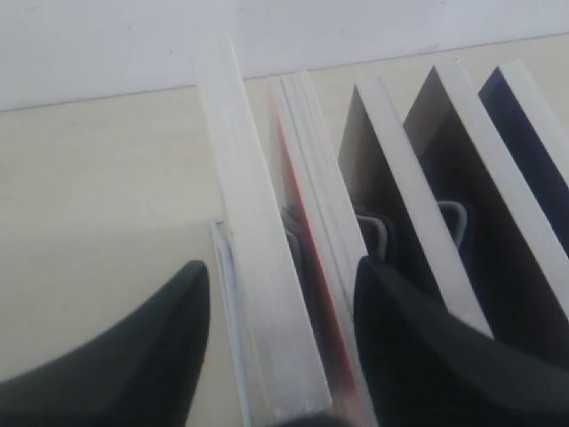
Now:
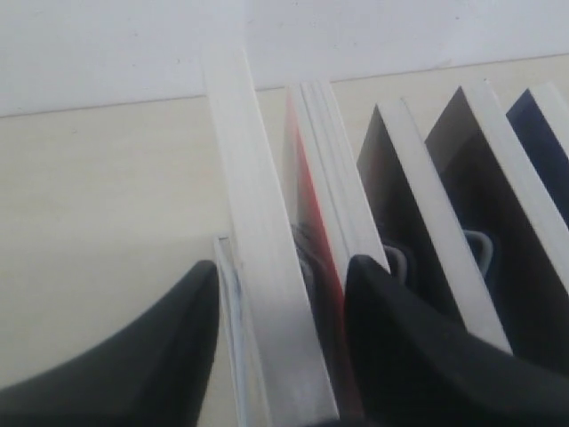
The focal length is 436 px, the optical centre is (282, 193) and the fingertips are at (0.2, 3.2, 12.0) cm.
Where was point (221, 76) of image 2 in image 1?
[208, 64]
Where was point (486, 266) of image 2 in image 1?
[461, 235]
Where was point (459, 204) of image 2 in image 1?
[436, 181]
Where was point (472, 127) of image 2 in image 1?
[447, 107]
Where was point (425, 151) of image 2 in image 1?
[403, 133]
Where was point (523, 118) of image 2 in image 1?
[494, 96]
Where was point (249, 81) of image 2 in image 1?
[236, 71]
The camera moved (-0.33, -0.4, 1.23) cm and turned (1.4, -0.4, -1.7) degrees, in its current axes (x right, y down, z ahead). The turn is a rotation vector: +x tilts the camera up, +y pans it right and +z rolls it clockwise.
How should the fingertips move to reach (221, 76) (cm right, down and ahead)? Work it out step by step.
Same point in image 1: (208, 64)
Lens distortion: small
Without the rotation = (208, 64) rotated by (-1.4, 0.4, 1.7) degrees = (215, 74)
Disparity in x = 215 - 221 = -6 px, too small to triangulate
Estimated depth: about 16.7 cm
Right of the camera = (x - centre x) * depth / focal length = (221 - 282) * 16.7 / 436 = -2.3 cm
Down from the camera = (y - centre y) * depth / focal length = (76 - 193) * 16.7 / 436 = -4.5 cm
Offset = (right, down, depth) - fingertips = (-2.3, -4.5, 16.7) - (0.2, 3.2, 12.0) = (-2.5, -7.7, 4.7) cm
Between the fingers? no
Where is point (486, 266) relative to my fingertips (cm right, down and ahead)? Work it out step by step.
Same point in image 1: (461, 235)
Lens distortion: small
Without the rotation = (461, 235) rotated by (-1.4, 0.4, 1.7) degrees = (464, 251)
Disparity in x = 464 - 486 = -22 px
Pixels from centre = 464 - 282 = 182 px
Depth = (focal length * move right - pixels from centre * move ahead) / disparity = (436 * (-0.33) - 182 * 1.23) / (-22) = (-143.88 - 223.86) / (-22) = -367.74 / (-22) = 16.7 cm
Right of the camera = (x - centre x) * depth / focal length = (486 - 282) * 16.7 / 436 = 7.8 cm
Down from the camera = (y - centre y) * depth / focal length = (266 - 193) * 16.7 / 436 = 2.8 cm
Offset = (right, down, depth) - fingertips = (7.8, 2.8, 16.7) - (0.2, 3.2, 12.0) = (7.6, -0.4, 4.7) cm
Between the fingers? no
